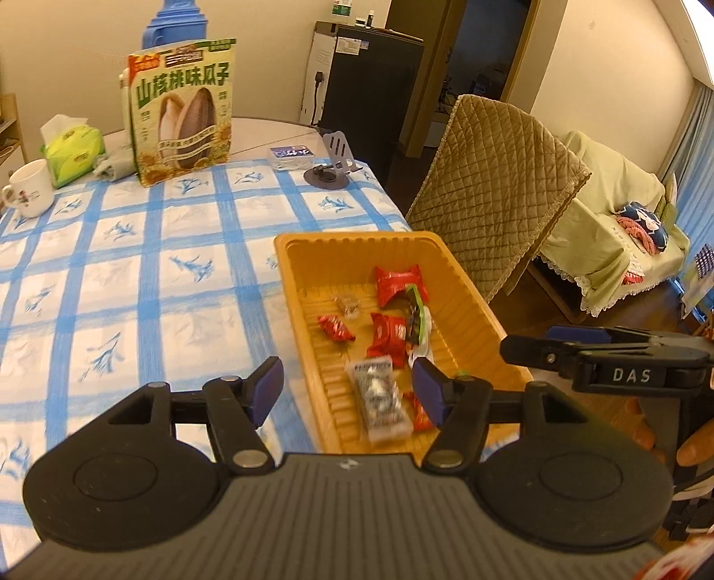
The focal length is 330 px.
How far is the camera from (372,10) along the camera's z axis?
34.07 inches

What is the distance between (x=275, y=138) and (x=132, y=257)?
469 millimetres

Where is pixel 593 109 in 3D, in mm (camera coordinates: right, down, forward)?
(1594, -1118, 1501)

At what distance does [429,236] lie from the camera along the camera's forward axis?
0.43 m

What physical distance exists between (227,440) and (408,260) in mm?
387

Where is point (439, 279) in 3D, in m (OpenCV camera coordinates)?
(0.116, -0.004, 0.410)

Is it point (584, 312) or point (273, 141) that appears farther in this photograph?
point (584, 312)

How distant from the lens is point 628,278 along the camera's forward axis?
1.38 metres

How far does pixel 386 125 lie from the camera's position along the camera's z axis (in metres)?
1.03

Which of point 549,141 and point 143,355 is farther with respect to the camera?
point 549,141

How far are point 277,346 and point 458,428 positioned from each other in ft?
0.95

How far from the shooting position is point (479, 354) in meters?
0.34

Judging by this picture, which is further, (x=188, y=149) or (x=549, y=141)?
(x=549, y=141)

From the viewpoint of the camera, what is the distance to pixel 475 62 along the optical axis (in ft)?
10.18

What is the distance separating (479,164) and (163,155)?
75.9 centimetres

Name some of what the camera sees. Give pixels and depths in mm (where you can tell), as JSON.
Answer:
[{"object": "orange tray", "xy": [469, 288], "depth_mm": 369}, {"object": "green tissue pack", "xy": [72, 152]}, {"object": "white mug", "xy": [29, 190]}, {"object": "small clear box", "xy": [292, 156]}, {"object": "blue-checked tablecloth", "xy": [134, 277], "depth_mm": 361}, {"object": "grey phone stand", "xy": [333, 165], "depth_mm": 559}]

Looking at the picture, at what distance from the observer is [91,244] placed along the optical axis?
1.252 feet

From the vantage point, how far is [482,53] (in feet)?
9.79
